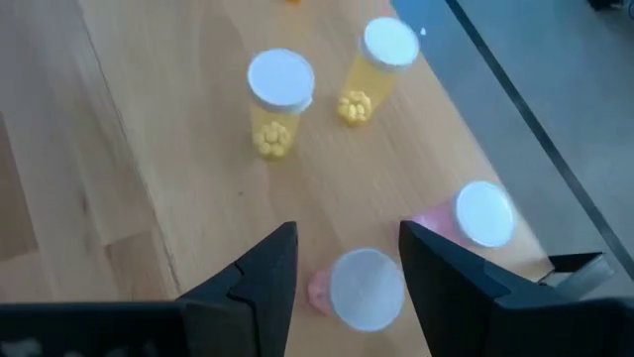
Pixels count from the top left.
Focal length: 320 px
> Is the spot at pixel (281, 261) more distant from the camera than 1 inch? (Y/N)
Y.
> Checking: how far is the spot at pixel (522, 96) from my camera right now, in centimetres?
Its depth is about 164.5 centimetres.
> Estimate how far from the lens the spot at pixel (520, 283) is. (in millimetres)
Roughly 64 millimetres.
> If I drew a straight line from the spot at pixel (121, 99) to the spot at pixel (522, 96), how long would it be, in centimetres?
Estimated: 190.1 centimetres.
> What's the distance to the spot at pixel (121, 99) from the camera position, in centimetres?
Close to 17.1 centimetres.
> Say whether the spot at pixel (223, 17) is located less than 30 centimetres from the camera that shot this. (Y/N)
Y.
